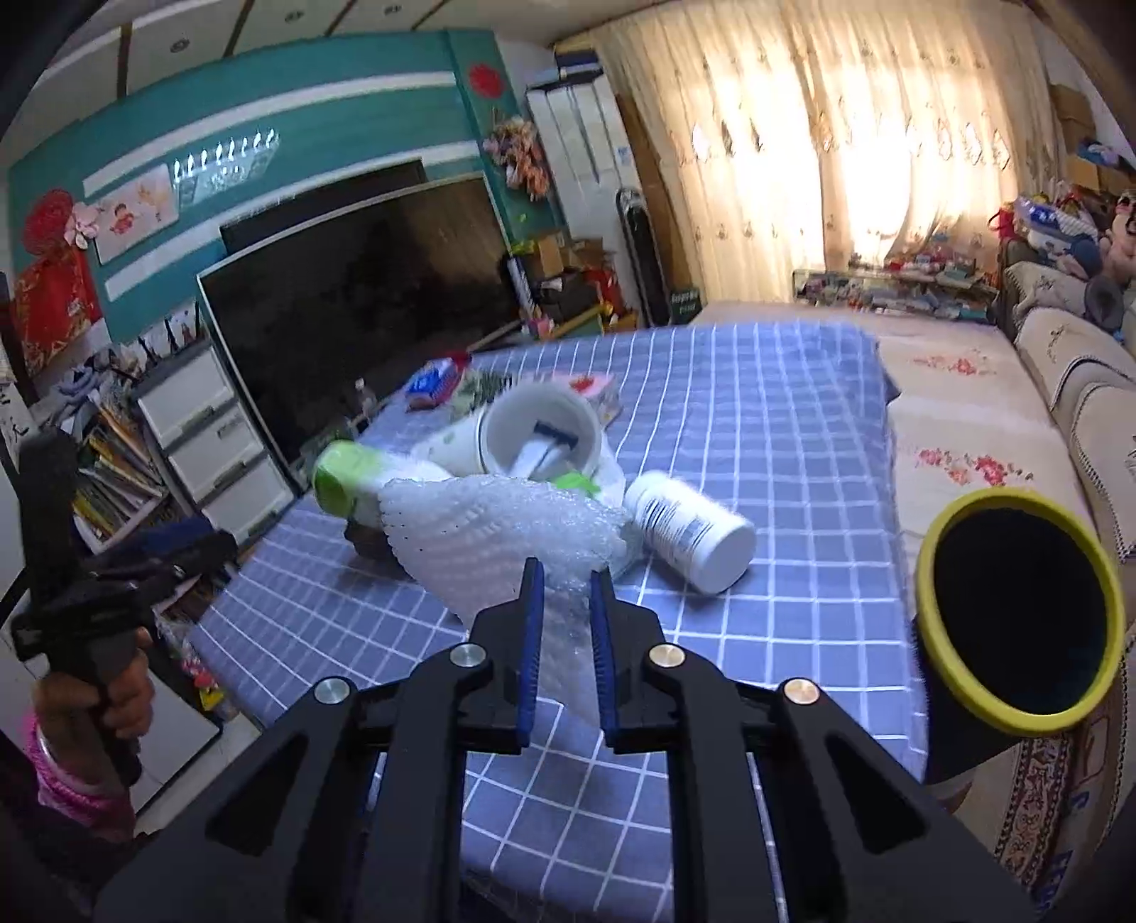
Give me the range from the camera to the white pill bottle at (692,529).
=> From the lens, the white pill bottle at (692,529) is about 0.230 meters away.
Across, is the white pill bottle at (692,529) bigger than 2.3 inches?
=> No
